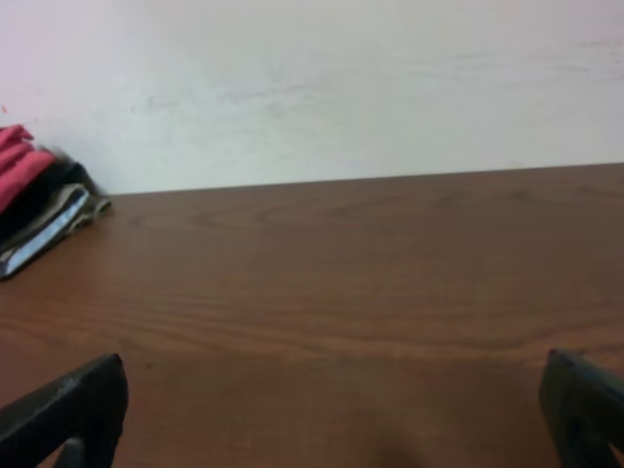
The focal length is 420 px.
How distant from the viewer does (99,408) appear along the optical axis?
8.9cm

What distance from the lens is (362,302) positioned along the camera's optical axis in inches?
14.79

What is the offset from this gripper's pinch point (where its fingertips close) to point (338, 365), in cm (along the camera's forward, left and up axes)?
(22.4, -1.6, -6.5)

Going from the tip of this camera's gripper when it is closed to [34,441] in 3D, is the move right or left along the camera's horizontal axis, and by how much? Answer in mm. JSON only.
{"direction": "left", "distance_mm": 50}

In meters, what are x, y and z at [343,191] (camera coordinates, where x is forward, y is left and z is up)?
(0.580, -0.044, 0.058)

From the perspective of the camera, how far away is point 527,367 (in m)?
0.284

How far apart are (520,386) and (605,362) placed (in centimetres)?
6.2

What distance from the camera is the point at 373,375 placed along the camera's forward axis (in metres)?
0.305

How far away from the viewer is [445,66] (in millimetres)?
501

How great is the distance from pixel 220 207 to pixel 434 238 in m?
0.316

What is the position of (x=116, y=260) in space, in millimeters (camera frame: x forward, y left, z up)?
(532, 242, -33)

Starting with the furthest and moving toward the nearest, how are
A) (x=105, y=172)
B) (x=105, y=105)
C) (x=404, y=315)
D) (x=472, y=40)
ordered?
1. (x=105, y=172)
2. (x=105, y=105)
3. (x=472, y=40)
4. (x=404, y=315)

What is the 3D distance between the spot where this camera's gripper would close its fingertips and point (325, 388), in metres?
0.222

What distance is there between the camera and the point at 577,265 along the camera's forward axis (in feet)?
1.186

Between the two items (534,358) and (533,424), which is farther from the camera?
(534,358)

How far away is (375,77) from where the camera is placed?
53.0cm

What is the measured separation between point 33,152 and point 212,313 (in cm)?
42.5

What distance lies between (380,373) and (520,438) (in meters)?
0.098

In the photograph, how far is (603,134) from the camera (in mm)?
492

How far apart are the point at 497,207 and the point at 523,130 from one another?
12.0 centimetres

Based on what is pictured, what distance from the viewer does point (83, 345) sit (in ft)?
1.305

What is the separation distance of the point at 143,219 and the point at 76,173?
0.183 m

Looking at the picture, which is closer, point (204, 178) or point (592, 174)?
point (592, 174)

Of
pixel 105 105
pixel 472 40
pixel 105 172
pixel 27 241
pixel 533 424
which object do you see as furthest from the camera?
pixel 105 172

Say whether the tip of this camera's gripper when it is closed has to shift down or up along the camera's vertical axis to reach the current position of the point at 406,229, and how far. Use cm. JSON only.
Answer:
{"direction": "up", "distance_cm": 3.9}

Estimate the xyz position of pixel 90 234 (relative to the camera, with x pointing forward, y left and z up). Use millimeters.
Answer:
(614, 316, -1)

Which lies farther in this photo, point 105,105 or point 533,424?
point 105,105
